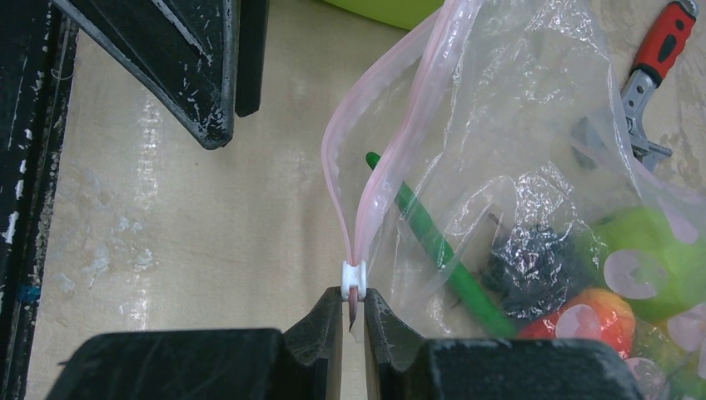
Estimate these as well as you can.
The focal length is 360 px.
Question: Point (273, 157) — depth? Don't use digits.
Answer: ten inches

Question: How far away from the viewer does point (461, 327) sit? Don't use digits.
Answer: ten inches

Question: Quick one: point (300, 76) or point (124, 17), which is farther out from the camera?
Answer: point (300, 76)

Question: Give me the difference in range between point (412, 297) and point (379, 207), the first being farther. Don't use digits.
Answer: four inches

